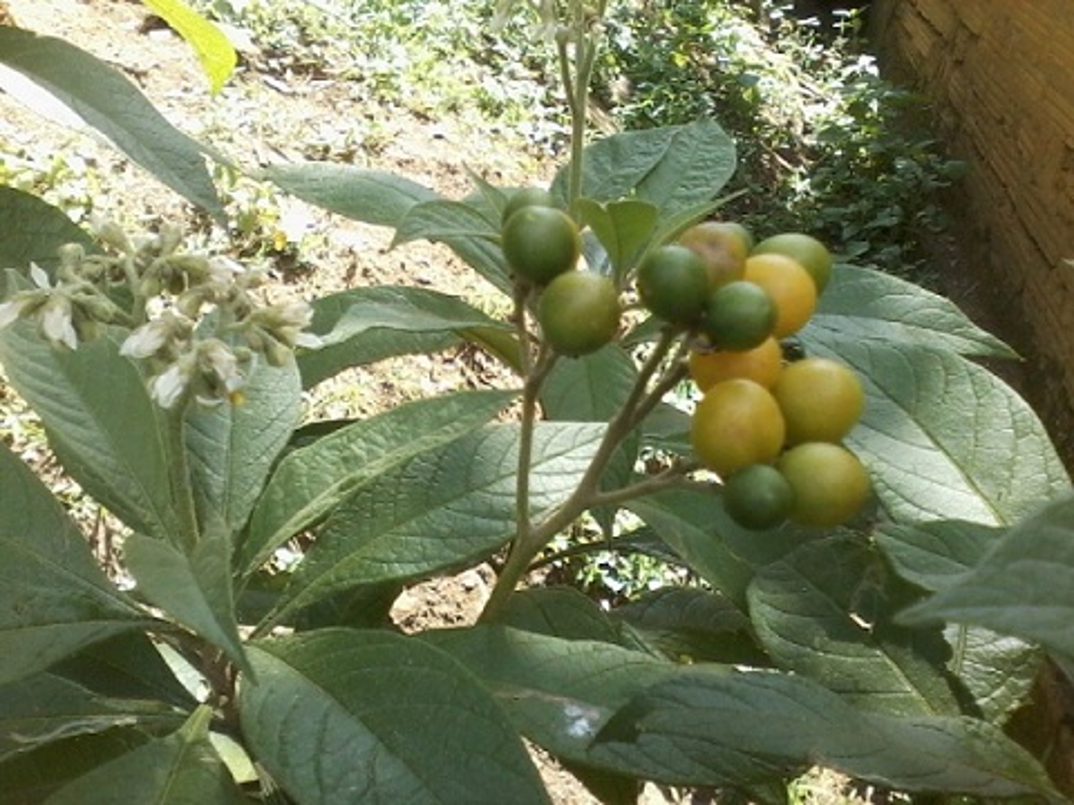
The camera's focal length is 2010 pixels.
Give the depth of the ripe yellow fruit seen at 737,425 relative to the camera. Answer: 285 millimeters
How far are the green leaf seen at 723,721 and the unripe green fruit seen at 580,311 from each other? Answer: 62 millimeters
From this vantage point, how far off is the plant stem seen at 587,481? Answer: 315 millimeters
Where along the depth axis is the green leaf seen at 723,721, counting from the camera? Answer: 283 millimeters
